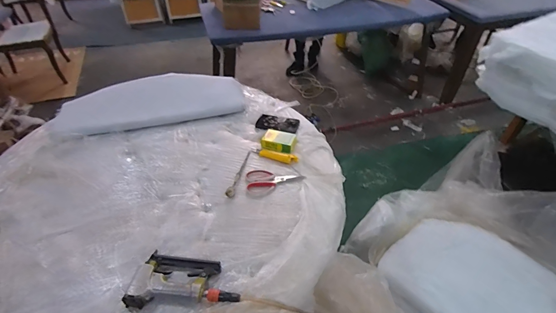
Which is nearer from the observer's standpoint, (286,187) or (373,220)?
(286,187)

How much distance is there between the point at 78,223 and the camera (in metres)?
0.89

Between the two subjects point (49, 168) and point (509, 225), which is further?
point (509, 225)

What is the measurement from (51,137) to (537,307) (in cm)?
182.0

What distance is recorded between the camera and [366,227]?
1.62 metres

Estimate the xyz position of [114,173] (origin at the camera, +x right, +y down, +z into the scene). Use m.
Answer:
(-0.538, 0.054, 1.033)

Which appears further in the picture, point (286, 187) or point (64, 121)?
point (64, 121)

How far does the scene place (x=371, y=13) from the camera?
2.46 m

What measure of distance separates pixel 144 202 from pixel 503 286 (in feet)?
4.18

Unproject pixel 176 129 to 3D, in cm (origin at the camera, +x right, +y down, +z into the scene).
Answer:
(-39.1, -10.2, 121.6)

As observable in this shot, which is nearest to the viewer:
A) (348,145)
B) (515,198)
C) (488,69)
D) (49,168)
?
(49,168)

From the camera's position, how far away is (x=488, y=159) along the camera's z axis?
58.86 inches

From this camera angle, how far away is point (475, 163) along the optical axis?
1.58 meters

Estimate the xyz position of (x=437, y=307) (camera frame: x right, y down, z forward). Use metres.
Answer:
(0.579, 0.546, 1.142)

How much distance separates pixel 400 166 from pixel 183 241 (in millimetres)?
1675

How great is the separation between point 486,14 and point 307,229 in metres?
2.22

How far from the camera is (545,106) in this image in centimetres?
132.8

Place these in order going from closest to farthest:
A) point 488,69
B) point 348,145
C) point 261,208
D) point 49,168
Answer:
point 261,208 < point 49,168 < point 488,69 < point 348,145

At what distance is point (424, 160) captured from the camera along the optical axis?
2117mm

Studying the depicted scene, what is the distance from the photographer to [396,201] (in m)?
1.73

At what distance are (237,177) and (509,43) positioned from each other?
4.160ft

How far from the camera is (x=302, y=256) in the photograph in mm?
813

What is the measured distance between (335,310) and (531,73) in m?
1.21
